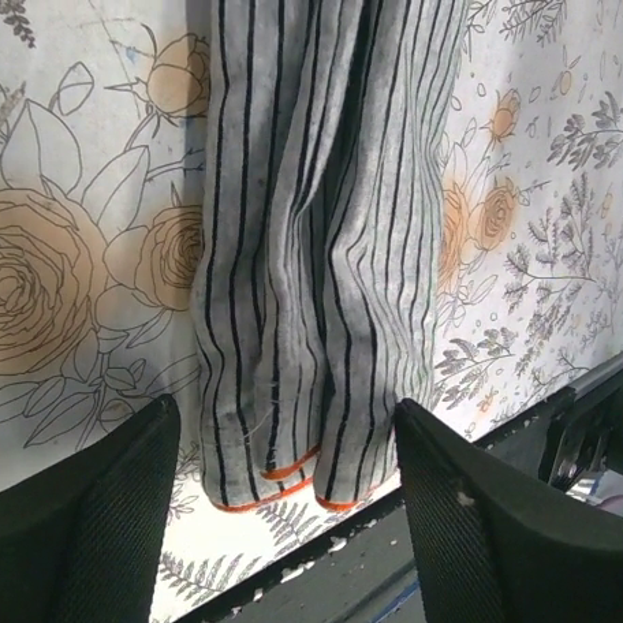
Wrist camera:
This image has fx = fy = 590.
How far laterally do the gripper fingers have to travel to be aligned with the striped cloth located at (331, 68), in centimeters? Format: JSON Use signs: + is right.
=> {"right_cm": 1.0}
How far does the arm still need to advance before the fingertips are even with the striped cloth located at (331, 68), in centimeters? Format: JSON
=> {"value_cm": 5.1}
